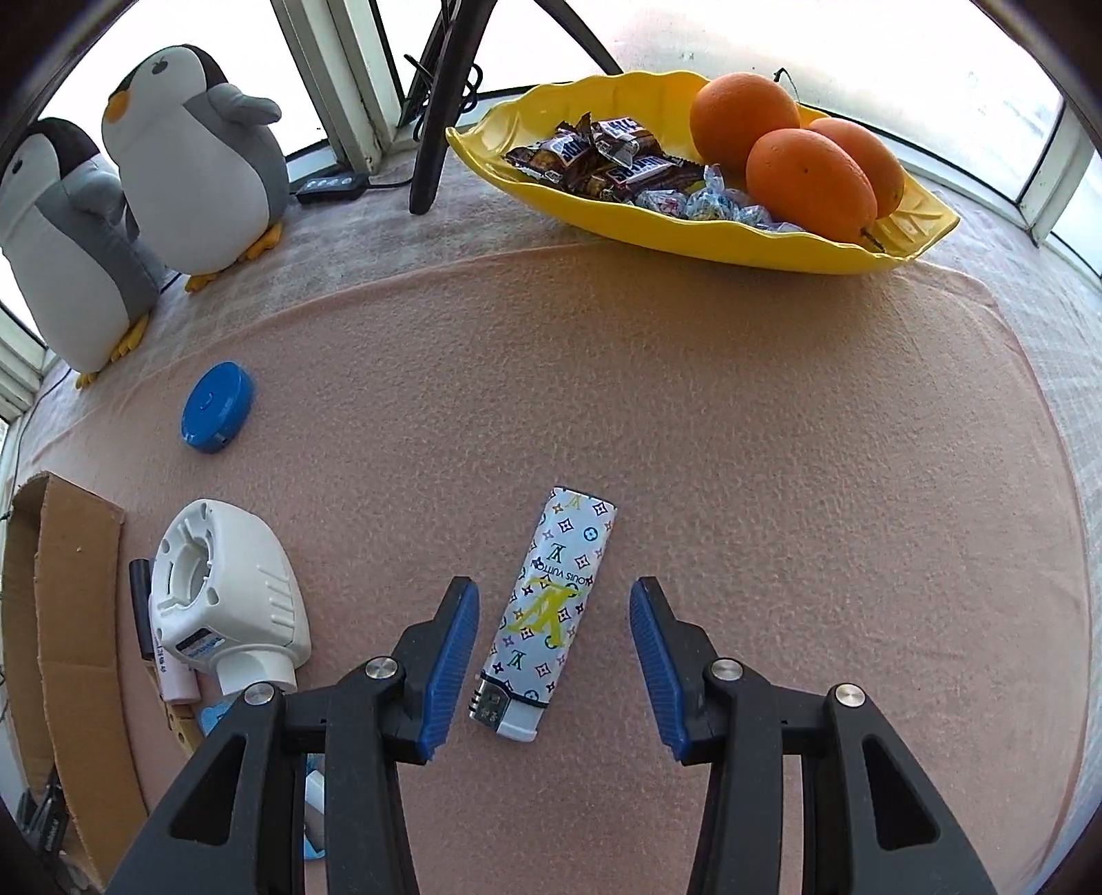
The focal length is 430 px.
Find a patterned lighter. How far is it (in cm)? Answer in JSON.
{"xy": [541, 619], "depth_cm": 12.2}
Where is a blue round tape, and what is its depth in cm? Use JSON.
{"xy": [215, 412], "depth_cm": 16.0}
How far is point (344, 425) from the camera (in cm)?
16.4
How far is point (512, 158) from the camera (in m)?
0.166
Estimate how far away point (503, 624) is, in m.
0.124
